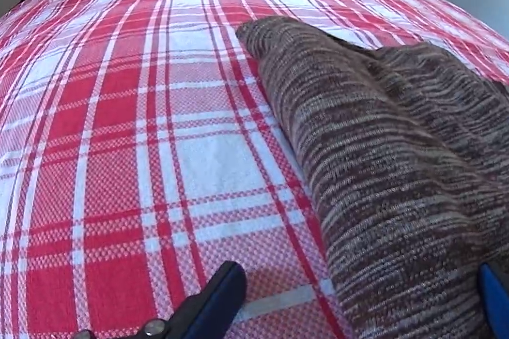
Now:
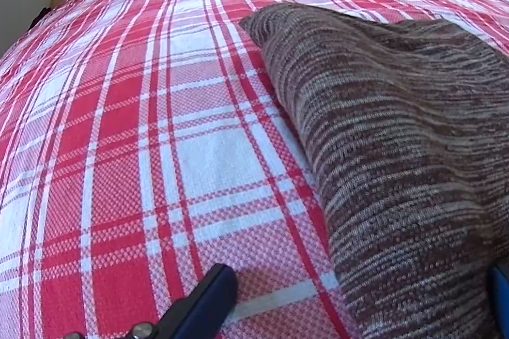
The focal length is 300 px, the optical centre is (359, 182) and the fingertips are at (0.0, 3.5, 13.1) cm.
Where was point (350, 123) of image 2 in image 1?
[342, 145]
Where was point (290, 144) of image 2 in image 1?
[289, 156]
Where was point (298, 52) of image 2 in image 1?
[292, 73]
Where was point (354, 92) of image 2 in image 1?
[346, 114]
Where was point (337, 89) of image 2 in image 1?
[329, 112]
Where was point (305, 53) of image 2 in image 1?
[299, 76]
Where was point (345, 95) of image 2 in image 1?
[337, 117]
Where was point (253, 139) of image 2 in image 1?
[253, 146]
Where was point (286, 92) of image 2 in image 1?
[282, 112]
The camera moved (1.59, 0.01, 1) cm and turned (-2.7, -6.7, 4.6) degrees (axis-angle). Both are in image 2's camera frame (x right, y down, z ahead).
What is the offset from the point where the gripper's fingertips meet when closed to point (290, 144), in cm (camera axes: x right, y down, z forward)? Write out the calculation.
Same point in image 1: (289, 156)
Lens distortion: small
Corrected for the turn = (289, 156) rotated by (2.7, 6.7, -4.6) degrees = (323, 147)
Disparity in x = 323 − 290 = 33 px
Pixels from centre = 323 − 359 = -36 px
Depth = (focal length × move right − pixels from centre × move ahead) ÷ disparity = (300 × 1.59 − (-36) × 1) ÷ 33 = (477 − (-36)) ÷ 33 = 513 ÷ 33 = 15.5 cm
Right of the camera = (x − centre x) × depth ÷ focal length = (290 − 359) × 15.5 ÷ 300 = -3.6 cm
Down from the camera = (y − centre y) × depth ÷ focal length = (144 − 182) × 15.5 ÷ 300 = -2.0 cm
Offset = (right, down, depth) − fingertips = (-3.6, -2.0, 15.5) − (0.0, 3.5, 13.1) = (-3.6, -5.5, 2.4) cm
Between the fingers? no
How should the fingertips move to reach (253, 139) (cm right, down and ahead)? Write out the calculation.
Same point in image 1: (253, 146)
Lens distortion: small
Corrected for the turn = (253, 146) rotated by (2.7, 6.7, -4.6) degrees = (288, 140)
Disparity in x = 288 − 253 = 35 px
Pixels from centre = 288 − 359 = -71 px
Depth = (focal length × move right − pixels from centre × move ahead) ÷ disparity = (300 × 1.59 − (-71) × 1) ÷ 35 = (477 − (-71)) ÷ 35 = 548 ÷ 35 = 15.7 cm
Right of the camera ≈ -5.8 cm
Down from the camera ≈ -2.4 cm
Offset = (right, down, depth) − fingertips = (-5.8, -2.4, 15.7) − (0.0, 3.5, 13.1) = (-5.8, -5.9, 2.6) cm
Between the fingers? no
